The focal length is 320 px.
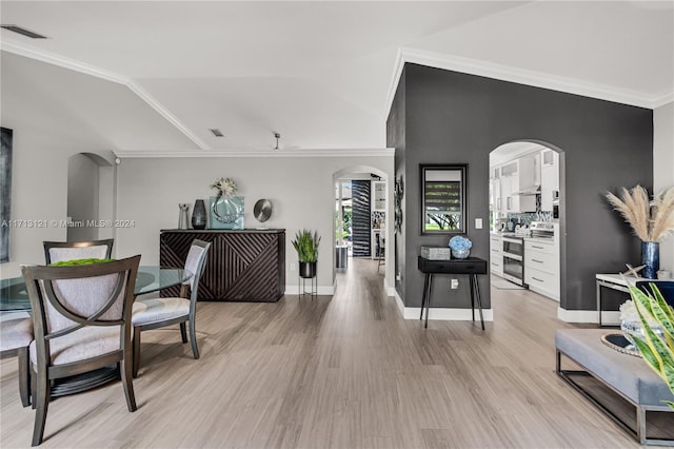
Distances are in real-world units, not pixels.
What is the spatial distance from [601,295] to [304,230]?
409 centimetres

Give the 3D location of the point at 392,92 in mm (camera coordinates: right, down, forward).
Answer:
(882, -2109, 5082)

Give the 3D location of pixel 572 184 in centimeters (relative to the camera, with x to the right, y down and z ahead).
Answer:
(290, -49, 392)

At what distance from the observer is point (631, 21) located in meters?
2.92

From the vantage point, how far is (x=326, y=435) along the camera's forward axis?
5.80 feet

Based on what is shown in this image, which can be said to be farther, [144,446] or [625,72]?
[625,72]

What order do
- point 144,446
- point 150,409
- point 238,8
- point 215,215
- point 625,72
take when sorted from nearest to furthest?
1. point 144,446
2. point 150,409
3. point 238,8
4. point 625,72
5. point 215,215

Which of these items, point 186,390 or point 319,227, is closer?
point 186,390

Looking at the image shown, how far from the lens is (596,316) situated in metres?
3.86

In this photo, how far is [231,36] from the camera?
3.48 metres

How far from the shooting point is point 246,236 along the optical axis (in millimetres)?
4871

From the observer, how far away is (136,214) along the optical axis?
539 cm

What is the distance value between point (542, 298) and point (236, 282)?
472 cm

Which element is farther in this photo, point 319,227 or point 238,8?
point 319,227

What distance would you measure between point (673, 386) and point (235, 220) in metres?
5.13

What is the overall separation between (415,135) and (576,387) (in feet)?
9.59

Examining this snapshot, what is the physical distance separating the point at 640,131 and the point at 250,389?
16.9 ft

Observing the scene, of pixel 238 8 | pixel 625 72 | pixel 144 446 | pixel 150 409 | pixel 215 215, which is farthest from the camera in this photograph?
pixel 215 215

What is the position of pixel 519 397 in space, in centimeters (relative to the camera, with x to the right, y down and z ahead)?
(124, 117, 216)

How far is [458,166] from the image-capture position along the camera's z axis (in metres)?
3.89

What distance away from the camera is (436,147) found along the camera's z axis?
12.9ft

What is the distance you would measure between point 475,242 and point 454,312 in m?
0.89

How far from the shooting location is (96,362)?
6.18 feet
